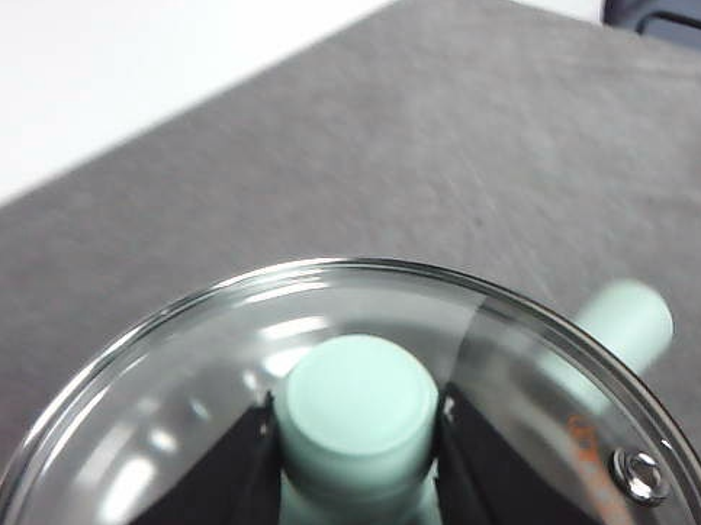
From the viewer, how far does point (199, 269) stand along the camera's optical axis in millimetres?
444

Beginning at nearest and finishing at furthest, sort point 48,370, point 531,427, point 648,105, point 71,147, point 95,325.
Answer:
point 531,427
point 48,370
point 95,325
point 71,147
point 648,105

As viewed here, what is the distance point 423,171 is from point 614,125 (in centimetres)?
18.3

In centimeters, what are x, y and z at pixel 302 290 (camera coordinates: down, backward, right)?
(0.9, -20.4, -1.5)

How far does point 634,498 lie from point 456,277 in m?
0.077

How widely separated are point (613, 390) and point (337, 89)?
0.493 m

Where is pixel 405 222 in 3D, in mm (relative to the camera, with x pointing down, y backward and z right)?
(-29, -479, 40)

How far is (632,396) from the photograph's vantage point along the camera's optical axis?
0.172 metres

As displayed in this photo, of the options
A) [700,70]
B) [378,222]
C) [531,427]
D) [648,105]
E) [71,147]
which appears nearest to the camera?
[531,427]

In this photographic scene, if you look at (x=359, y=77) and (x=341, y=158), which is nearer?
(x=341, y=158)

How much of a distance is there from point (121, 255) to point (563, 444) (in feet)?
1.165

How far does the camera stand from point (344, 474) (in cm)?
11.0

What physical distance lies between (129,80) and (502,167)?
31.1 centimetres

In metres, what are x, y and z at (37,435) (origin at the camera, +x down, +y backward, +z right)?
(0.042, -0.161, -0.076)

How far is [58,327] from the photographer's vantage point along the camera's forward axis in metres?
0.407

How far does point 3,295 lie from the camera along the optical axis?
42.7cm

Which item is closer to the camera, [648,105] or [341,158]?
[341,158]

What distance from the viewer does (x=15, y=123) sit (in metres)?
0.482

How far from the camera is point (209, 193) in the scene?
0.504 metres

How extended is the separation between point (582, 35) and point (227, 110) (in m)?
0.387

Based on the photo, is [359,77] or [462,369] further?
[359,77]

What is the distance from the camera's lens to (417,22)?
724mm

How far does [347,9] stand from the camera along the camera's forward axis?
0.712 m
